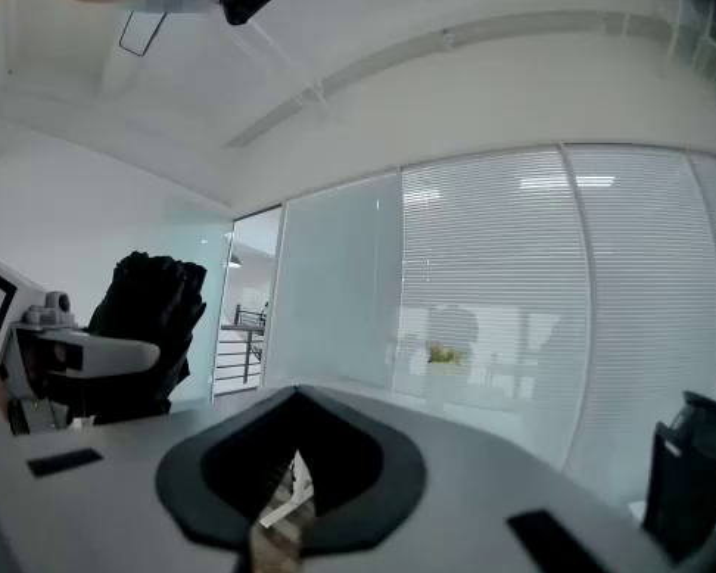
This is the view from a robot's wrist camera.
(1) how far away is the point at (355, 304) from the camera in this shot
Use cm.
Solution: Approximately 150.0 centimeters
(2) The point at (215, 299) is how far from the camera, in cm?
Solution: Approximately 216.2 centimeters
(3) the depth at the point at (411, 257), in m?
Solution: Approximately 1.389 meters
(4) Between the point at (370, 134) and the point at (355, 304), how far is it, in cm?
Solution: Approximately 136.4 centimeters
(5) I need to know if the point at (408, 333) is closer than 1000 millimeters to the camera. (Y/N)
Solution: N
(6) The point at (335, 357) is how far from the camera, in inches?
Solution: Approximately 58.8 inches
